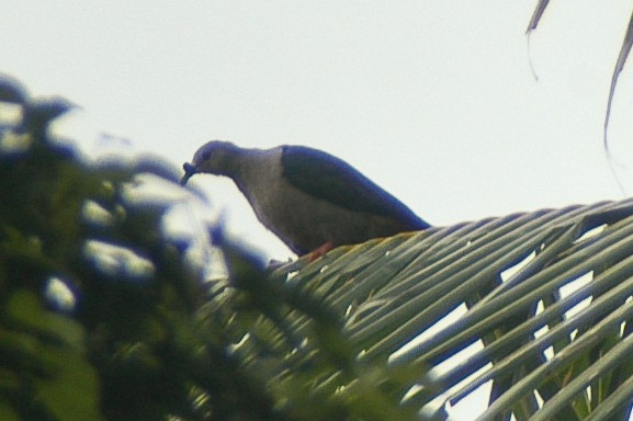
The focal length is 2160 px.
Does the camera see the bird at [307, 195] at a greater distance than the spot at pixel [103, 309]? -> Yep
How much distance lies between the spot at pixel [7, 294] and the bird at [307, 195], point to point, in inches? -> About 60.2in apart.
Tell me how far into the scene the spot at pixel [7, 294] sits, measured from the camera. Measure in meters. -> Its depth is about 1.221m.
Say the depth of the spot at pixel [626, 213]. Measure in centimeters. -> 168.6cm from the camera.
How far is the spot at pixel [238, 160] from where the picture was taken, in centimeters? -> About 295.7cm from the camera.
